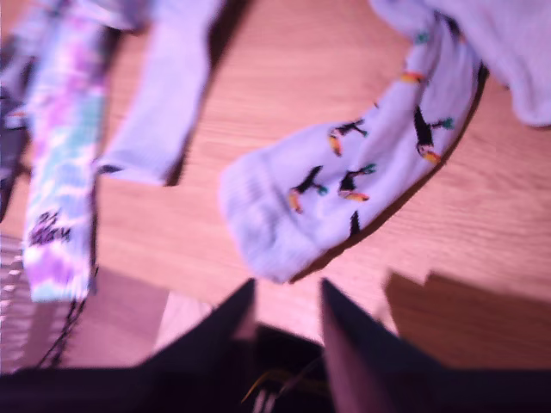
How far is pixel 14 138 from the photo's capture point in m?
0.356

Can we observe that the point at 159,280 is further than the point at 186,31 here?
No

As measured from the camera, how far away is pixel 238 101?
26.9 centimetres

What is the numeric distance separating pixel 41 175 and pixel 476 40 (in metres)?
0.326

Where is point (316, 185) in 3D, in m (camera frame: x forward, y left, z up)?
(0.213, -0.019, 0.013)

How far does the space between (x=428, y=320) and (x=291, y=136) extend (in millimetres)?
118

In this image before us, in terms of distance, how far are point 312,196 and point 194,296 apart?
9.9 cm

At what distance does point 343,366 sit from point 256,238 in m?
0.117

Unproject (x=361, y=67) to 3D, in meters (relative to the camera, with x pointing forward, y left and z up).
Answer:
(0.235, -0.048, 0.085)

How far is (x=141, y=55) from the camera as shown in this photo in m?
0.327

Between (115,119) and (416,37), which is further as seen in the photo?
(115,119)

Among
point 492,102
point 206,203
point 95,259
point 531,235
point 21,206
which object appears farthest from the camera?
point 21,206

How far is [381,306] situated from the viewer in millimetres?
196

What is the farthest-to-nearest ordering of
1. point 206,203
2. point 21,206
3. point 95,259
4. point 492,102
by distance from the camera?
1. point 21,206
2. point 95,259
3. point 206,203
4. point 492,102

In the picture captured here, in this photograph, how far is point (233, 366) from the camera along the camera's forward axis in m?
0.095

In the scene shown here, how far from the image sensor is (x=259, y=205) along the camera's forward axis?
21.3 centimetres

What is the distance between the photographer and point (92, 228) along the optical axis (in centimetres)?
29.7

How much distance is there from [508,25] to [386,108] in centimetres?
6.4

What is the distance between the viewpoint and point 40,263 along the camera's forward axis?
11.90 inches

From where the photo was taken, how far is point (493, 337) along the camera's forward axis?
173 mm

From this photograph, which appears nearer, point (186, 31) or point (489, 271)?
point (489, 271)

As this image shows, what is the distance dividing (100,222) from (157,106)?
3.89 inches

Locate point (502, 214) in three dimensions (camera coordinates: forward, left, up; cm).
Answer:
(18.3, -10.3, -0.3)
